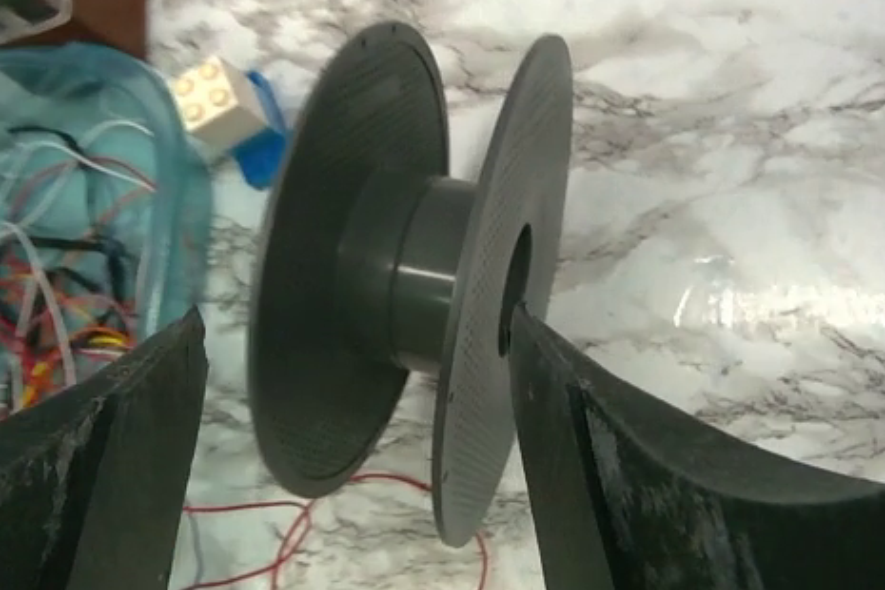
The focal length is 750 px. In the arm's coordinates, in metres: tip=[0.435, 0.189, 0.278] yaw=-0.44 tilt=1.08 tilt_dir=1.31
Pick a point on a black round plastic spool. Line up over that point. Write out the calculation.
Black round plastic spool: pixel (394, 271)
Where the gripper would land: (535, 358)
Error right in the image ≈ -0.023 m
Error up in the image ≈ 0.027 m
Image right, in the arm's axes = (cos(yaw), sin(yaw)) = (cos(-0.44), sin(-0.44)) = (0.905, -0.426)
Image up, in the arm's axes = (-sin(yaw), cos(yaw)) = (0.426, 0.905)
Move = error right * image right + error up * image up = -0.023 * (0.905, -0.426) + 0.027 * (0.426, 0.905) = (-0.009, 0.034) m
New position = tip + move = (0.435, 0.189) + (-0.009, 0.034) = (0.426, 0.223) m
Distance to move = sqrt((-0.009)^2 + 0.034^2) = 0.035 m
Already lined up (within 0.02 m)? 0.035 >= 0.02, so no
